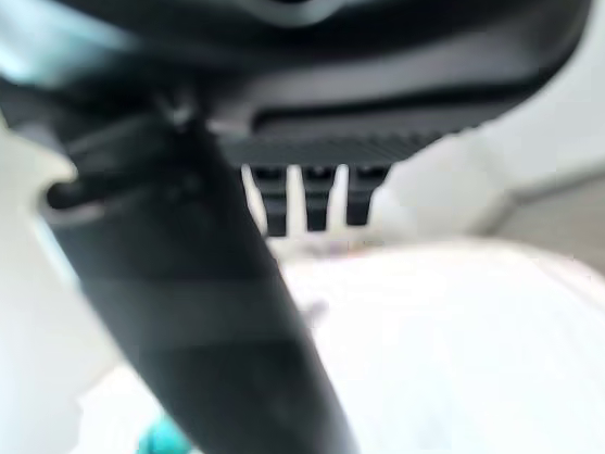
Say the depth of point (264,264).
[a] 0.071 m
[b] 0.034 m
a
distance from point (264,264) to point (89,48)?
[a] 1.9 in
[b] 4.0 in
a
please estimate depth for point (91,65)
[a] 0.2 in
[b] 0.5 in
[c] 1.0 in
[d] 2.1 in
d
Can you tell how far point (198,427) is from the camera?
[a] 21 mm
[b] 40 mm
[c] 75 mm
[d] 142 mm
c
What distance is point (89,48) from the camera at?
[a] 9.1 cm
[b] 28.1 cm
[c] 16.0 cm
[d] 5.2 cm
d
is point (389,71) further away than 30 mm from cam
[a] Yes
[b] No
a
